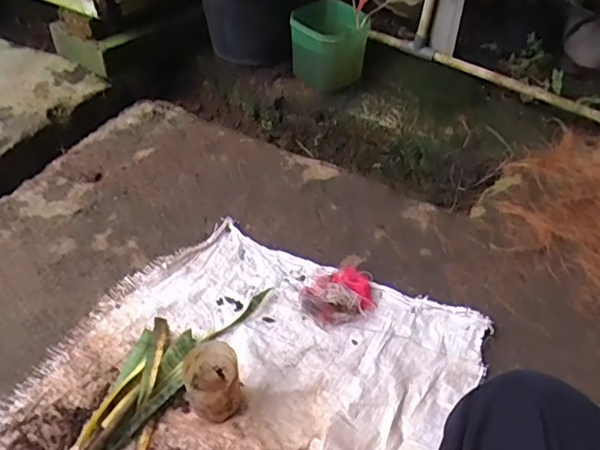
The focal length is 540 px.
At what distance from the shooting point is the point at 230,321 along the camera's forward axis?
2.692ft

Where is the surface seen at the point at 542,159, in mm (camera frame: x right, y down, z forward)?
(491, -133, 1095)

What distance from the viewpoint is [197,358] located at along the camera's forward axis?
2.228 ft

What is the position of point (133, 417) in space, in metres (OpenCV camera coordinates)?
(-0.209, 0.242, 0.693)

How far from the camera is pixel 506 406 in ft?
1.524

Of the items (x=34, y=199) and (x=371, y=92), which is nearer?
(x=34, y=199)

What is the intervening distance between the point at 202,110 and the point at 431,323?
0.841m

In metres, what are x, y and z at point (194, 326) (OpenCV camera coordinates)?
(-0.158, 0.152, 0.817)

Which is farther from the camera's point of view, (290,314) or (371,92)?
(371,92)

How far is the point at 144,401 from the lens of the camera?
0.706 meters

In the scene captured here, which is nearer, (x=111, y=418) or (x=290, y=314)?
(x=111, y=418)

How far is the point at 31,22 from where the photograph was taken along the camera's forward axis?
1628 millimetres

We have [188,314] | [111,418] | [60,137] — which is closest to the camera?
[111,418]

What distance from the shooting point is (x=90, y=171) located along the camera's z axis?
1050 mm

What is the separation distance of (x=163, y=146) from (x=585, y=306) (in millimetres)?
815

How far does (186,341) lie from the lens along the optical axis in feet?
2.545

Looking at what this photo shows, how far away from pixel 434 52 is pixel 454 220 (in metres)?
0.459

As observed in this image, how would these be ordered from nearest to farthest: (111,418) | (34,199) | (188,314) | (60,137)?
(111,418), (188,314), (34,199), (60,137)

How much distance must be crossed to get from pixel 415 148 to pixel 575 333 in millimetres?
522

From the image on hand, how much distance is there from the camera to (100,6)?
3.790 ft

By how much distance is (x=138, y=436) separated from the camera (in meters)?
0.686

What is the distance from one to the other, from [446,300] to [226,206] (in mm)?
420

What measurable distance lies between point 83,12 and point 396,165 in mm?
765
